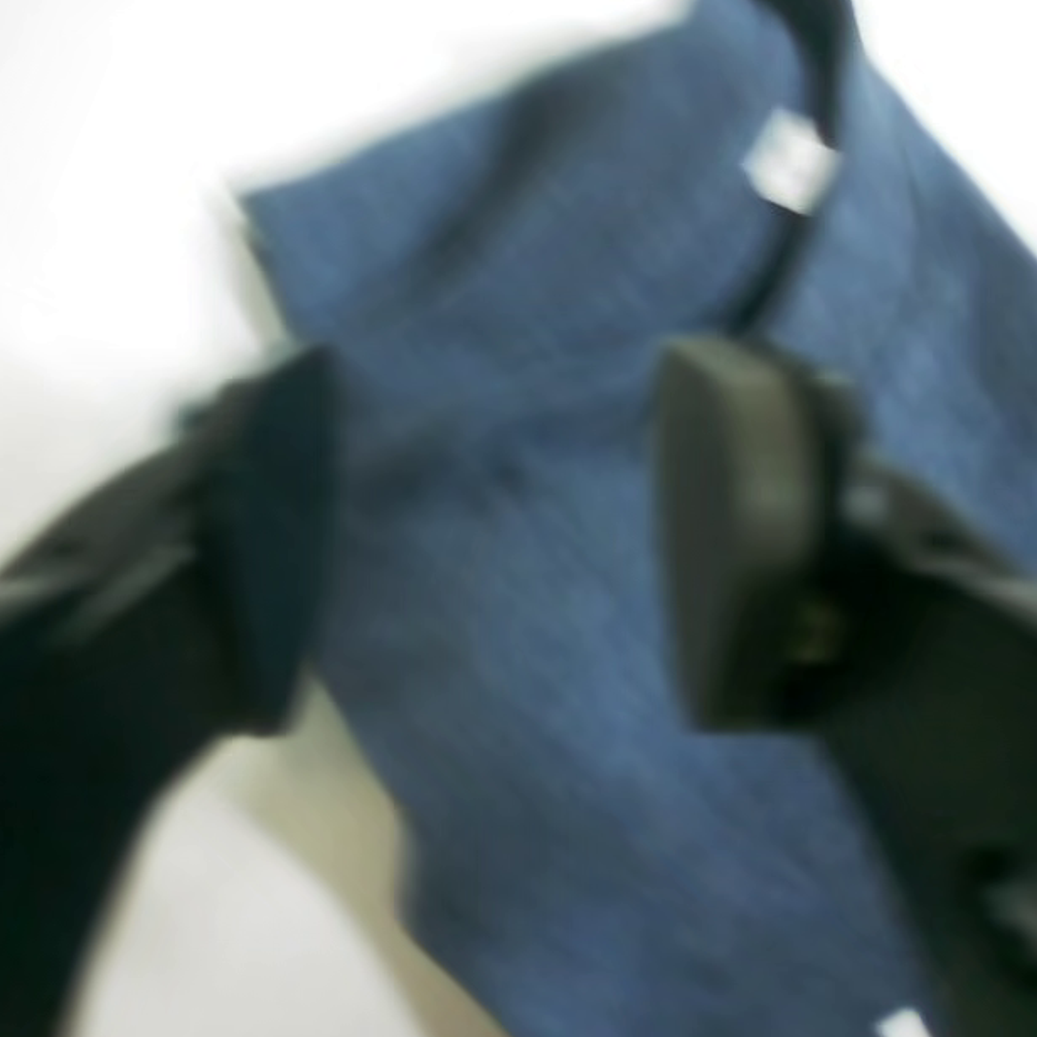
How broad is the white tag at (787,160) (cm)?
1.9 centimeters
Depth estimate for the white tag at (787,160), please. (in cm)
20.8 centimeters
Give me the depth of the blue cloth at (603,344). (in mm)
202 millimeters
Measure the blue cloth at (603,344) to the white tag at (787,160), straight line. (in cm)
6.0 centimeters
